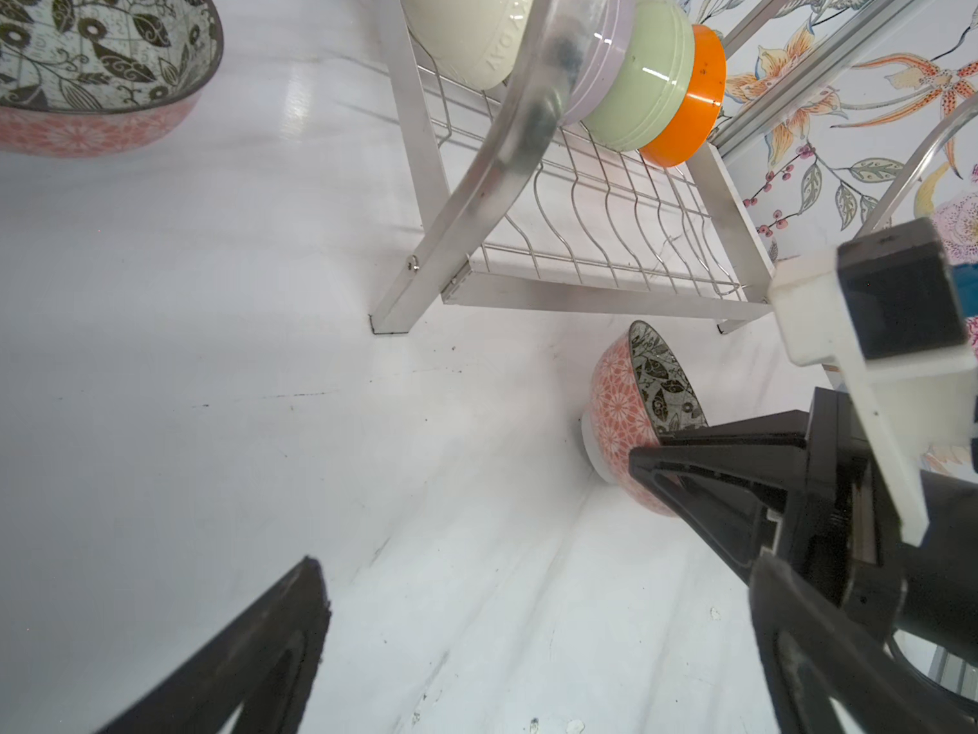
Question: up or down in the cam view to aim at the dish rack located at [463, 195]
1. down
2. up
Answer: 2. up

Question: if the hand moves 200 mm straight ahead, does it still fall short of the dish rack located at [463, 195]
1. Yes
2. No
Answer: 2. No

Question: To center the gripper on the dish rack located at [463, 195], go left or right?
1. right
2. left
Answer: 2. left

